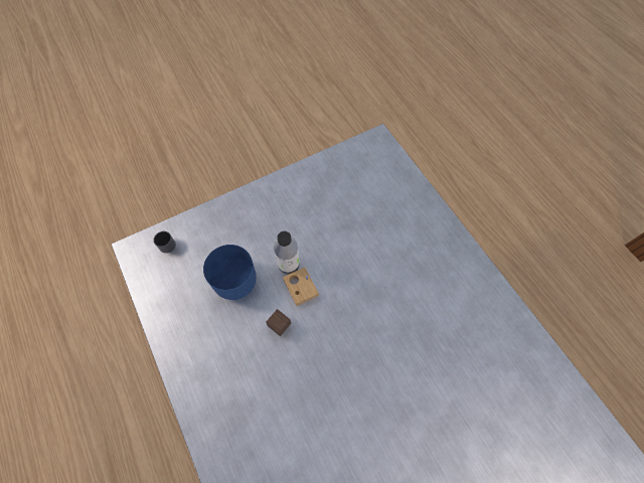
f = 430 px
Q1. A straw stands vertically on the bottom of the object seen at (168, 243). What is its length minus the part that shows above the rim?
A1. 3.4 centimetres

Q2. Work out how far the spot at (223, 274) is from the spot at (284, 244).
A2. 20.8 centimetres

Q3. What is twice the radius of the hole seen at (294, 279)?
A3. 2.3 centimetres

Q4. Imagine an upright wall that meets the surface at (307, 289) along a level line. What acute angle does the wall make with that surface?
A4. 90 degrees

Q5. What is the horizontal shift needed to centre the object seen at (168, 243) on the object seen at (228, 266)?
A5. 19.3 centimetres

